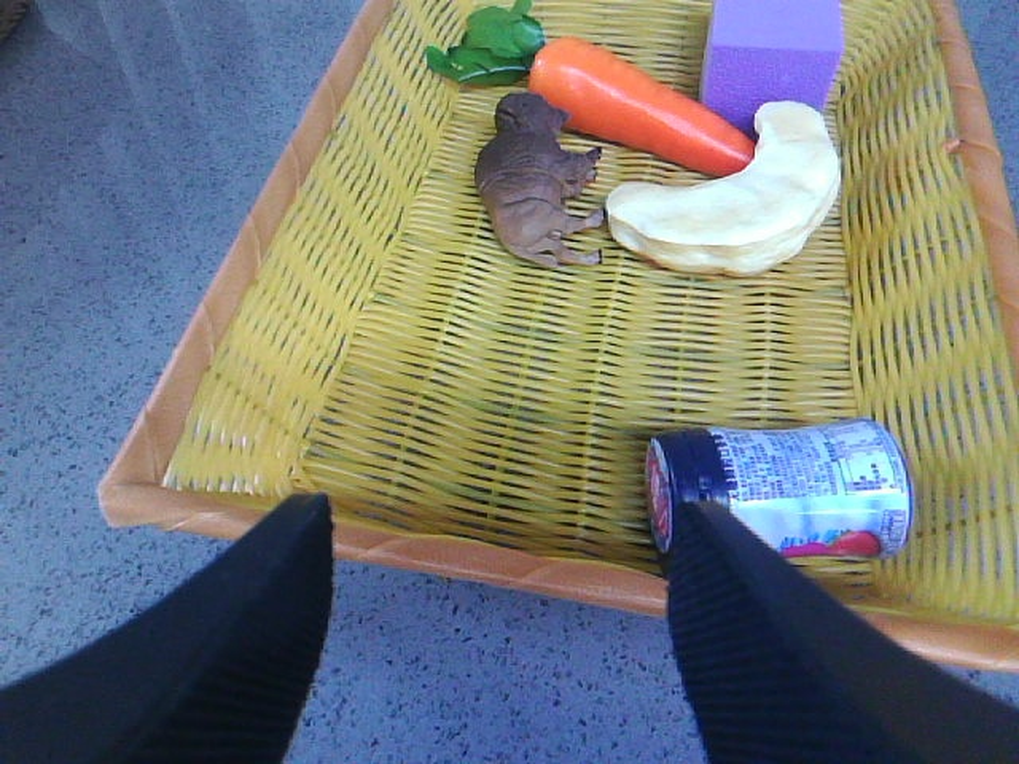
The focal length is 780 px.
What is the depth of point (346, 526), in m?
0.223
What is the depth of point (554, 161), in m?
0.373
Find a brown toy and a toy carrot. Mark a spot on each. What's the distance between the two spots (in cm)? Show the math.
Brown toy: at (526, 175), depth ≈ 36.9 cm
Toy carrot: at (613, 102), depth ≈ 39.3 cm
Gap across the image ≈ 6.1 cm
Depth gap = 39.3 − 36.9 = 2.4 cm
Total distance = √(gap across the image² + depth gap²) = √(6.1² + 2.4²) = 6.6 cm
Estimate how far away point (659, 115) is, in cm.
39.0
